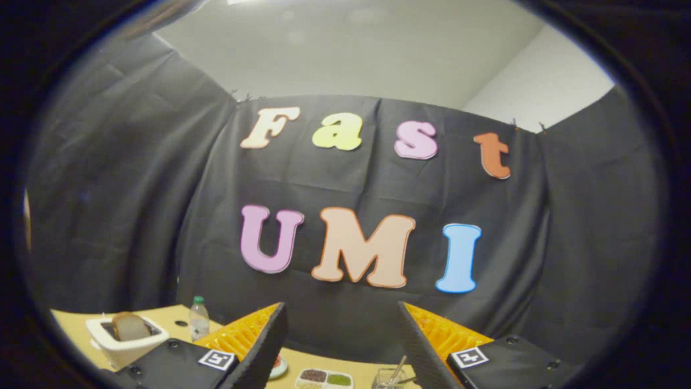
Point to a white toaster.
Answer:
(124,347)

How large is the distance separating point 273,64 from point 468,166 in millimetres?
1473

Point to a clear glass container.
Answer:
(387, 383)

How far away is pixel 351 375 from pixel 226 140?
1.23m

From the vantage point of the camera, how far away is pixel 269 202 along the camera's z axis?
777mm

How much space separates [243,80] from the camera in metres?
1.33

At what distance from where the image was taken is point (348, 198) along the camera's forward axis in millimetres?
718

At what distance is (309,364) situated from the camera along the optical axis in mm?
470

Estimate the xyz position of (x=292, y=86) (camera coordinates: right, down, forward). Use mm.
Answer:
(-405, -977, 1456)

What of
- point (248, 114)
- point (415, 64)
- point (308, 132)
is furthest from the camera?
point (415, 64)

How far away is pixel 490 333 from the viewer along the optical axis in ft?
1.49

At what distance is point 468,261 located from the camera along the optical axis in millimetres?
569

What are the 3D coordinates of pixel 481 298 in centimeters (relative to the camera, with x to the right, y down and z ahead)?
(43.7, 36.4, 51.3)

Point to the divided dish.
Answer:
[324,383]

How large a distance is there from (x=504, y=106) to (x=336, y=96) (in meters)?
0.98

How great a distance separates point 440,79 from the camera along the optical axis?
125.4cm

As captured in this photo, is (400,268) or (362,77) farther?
(362,77)

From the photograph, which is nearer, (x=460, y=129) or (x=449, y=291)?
(x=449, y=291)

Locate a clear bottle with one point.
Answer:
[199, 317]

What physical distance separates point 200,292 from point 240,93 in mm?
1545

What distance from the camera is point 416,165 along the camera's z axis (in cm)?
70.7
